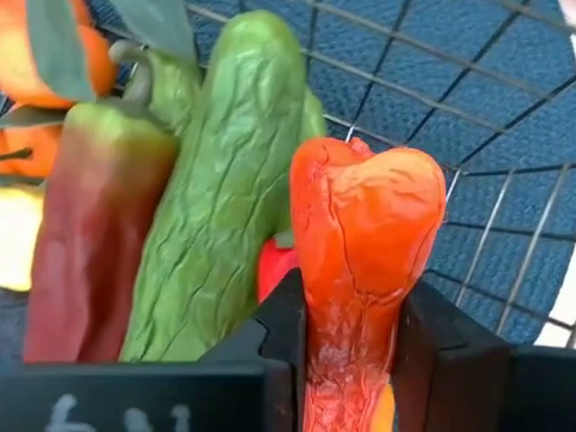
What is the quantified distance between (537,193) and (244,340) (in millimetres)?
186

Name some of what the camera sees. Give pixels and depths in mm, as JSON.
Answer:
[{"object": "orange pepper", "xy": [363, 240], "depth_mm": 76}]

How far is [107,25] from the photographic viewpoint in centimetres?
20.2

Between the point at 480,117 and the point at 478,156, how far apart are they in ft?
0.065

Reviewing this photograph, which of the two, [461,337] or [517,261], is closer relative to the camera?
[461,337]

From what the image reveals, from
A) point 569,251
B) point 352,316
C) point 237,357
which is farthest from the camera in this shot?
point 569,251

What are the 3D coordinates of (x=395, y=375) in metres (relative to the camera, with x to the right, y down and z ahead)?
(0.023, 0.034, 0.082)

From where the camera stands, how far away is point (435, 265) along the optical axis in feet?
0.641

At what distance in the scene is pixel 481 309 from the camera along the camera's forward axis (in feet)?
0.634

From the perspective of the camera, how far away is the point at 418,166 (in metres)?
0.074

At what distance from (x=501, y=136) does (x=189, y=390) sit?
20.3 cm

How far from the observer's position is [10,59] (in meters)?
0.150

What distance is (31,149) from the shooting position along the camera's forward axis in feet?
0.543

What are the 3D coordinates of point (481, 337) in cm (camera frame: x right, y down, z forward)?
(3.3, 2.1, 6.6)

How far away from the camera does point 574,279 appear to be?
192 mm

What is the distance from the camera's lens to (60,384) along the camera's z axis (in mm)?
36

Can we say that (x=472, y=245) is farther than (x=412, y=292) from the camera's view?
Yes

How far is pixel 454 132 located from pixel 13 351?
23.2 cm
